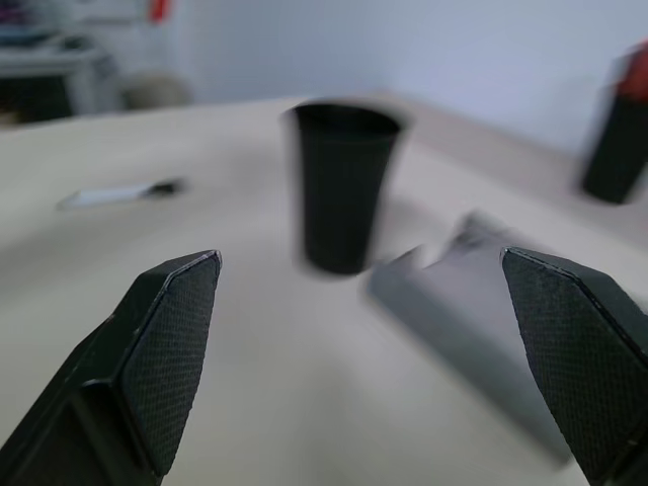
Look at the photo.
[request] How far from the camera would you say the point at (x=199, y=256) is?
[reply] 92 millimeters
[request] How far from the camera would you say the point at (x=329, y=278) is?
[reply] 301 millimeters
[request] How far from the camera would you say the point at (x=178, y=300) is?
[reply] 74 millimeters
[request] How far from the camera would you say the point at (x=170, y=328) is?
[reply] 71 millimeters
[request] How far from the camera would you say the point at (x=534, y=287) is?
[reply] 86 millimeters
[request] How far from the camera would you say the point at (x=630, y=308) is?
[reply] 65 millimeters
